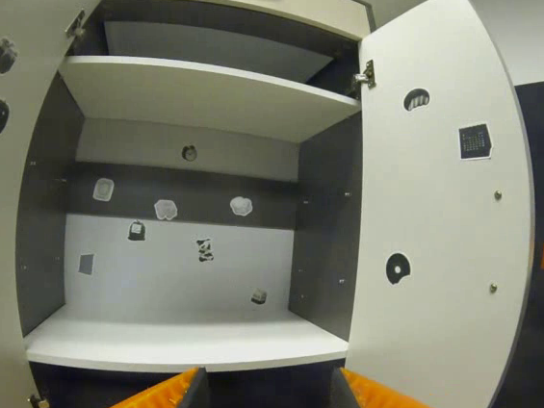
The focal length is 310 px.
What is the depth separation between the spot at 200,339 and the cabinet @ 323,224, the farther of the two? No need to be exact. Answer in a sentence.
Answer: Subtracting the depth of the spot at 200,339 from that of the cabinet @ 323,224 gives 16 cm.
What is the depth separation between the spot at 491,335 and the spot at 73,96, the farther of the two? No need to be exact. Answer in a sentence.
Answer: Subtracting the depth of the spot at 491,335 from that of the spot at 73,96 gives 25 cm.
What is the depth separation between the spot at 474,281 and the spot at 76,66, the farther of the two? No need to be exact. Answer in a sentence.
Answer: Subtracting the depth of the spot at 474,281 from that of the spot at 76,66 gives 12 cm.
What is the depth separation between the spot at 346,398 and the spot at 68,78, the farther of the two? No need to be exact. Answer in a sentence.
Answer: Subtracting the depth of the spot at 346,398 from that of the spot at 68,78 gives 28 cm.
I'm wondering how far the cabinet @ 323,224 is from the spot at 68,78. No need to be exact. Answer in a sentence.
Answer: Taking depth into account, the spot at 68,78 and the cabinet @ 323,224 are 54 cm apart.
Estimate how far the spot at 474,281 lies from the spot at 73,96 in the physical scene. No need to be exact. Answer in a sentence.
Answer: The Euclidean distance from the spot at 73,96 to the spot at 474,281 measures 66 cm.
